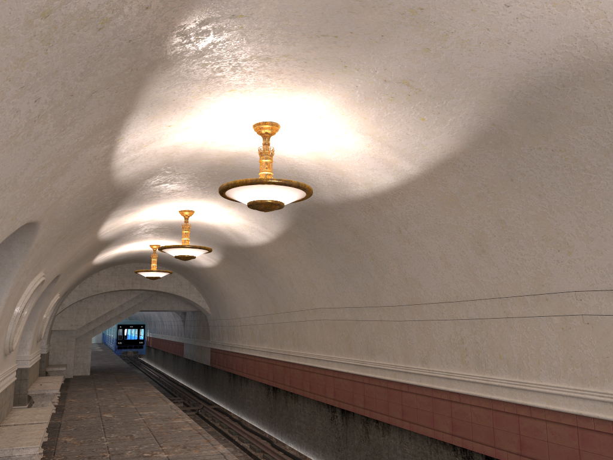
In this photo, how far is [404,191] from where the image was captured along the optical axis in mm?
6423

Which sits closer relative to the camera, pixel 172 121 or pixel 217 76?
pixel 217 76

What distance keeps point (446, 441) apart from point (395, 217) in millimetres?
3081

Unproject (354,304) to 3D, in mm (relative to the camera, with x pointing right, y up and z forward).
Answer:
(848, -1312, 9347)

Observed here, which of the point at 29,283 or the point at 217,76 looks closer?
the point at 217,76

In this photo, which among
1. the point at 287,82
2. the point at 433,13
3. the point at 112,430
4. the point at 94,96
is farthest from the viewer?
the point at 112,430

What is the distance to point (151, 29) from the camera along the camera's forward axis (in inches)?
119

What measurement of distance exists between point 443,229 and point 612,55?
3.10m

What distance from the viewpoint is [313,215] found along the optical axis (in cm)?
848

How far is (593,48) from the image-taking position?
360 centimetres

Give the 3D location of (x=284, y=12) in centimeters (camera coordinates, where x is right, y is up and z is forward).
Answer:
(-15, 145, 354)

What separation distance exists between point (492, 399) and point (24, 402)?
9.69 m

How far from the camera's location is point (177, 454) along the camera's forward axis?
7774mm

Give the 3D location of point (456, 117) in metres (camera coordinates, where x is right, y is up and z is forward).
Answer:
(1.37, 1.03, 4.85)

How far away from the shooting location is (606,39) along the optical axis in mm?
3497

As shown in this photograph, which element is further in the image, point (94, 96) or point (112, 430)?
point (112, 430)

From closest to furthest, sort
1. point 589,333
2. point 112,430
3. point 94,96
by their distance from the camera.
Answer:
point 94,96
point 589,333
point 112,430

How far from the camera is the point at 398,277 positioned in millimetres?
7822

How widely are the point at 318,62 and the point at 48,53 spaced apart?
7.84 feet

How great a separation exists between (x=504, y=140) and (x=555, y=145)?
0.45m

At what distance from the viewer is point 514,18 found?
11.8 feet

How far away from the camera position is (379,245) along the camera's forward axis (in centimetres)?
777

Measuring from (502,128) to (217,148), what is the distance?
332cm
